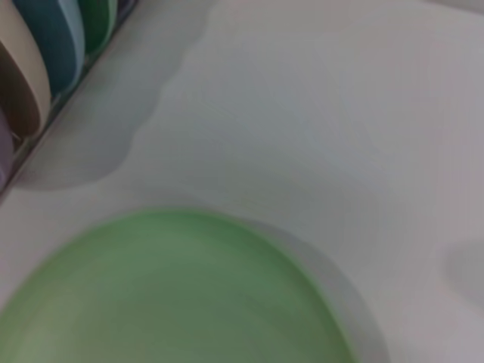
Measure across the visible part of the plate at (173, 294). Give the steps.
Real size ≈ 17.9 cm
Edges: (21, 287), (314, 287)
Size in the image = 314 - 21 = 293 px
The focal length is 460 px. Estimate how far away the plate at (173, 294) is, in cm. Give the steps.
Distance = focal length × real size / size in the image = 460 × 17.9 / 293 = 28.1 cm
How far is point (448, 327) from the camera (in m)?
0.249
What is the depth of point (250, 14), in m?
0.359
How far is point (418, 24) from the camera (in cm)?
32.8
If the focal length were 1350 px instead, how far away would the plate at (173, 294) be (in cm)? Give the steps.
Distance = focal length × real size / size in the image = 1350 × 17.9 / 293 = 82.5 cm
